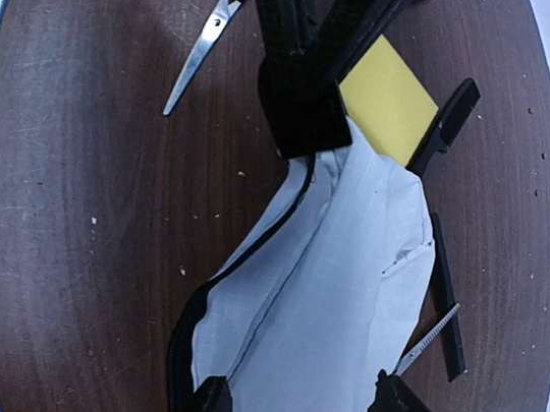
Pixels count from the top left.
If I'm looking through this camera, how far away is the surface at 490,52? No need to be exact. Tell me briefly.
Around 13 inches.
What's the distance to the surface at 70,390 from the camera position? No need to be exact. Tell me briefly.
Roughly 6 inches.
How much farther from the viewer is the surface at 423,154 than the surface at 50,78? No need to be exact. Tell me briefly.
Close to 4 inches.
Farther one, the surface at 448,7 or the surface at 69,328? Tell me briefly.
The surface at 448,7 is the more distant one.
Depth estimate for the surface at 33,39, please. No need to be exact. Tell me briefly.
6 inches or so.
